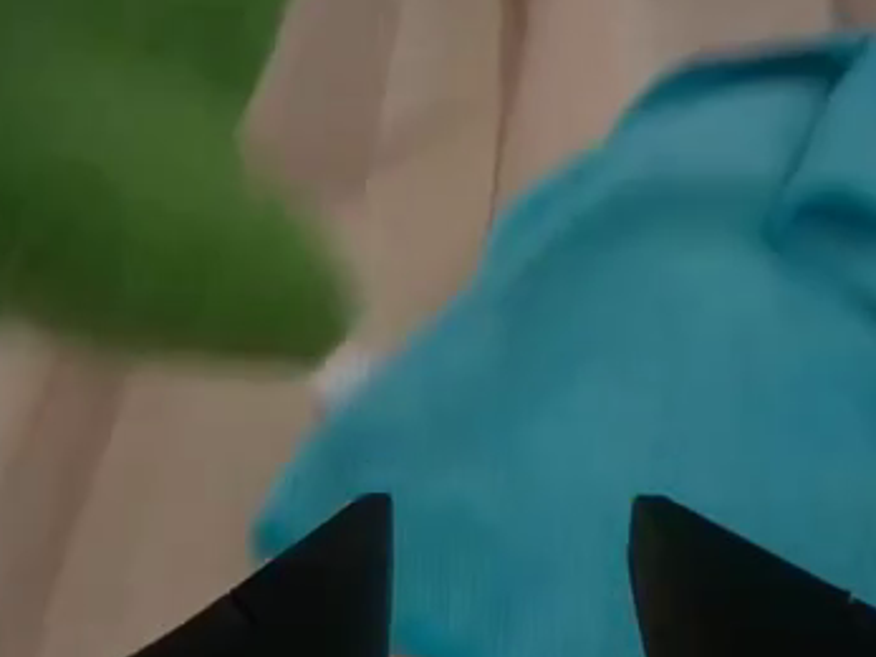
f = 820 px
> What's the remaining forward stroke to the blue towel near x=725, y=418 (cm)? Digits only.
11.5
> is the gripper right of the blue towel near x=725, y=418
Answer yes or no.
no
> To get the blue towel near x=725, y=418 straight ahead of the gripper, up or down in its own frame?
down
